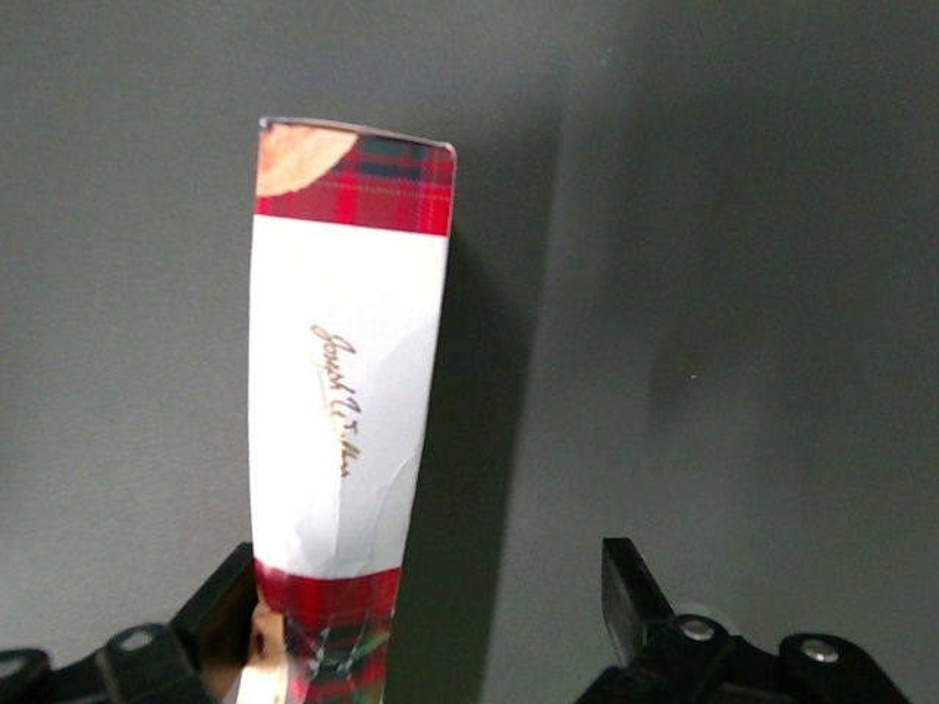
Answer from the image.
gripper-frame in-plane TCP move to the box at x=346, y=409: 1 inch to the left and 2 inches up
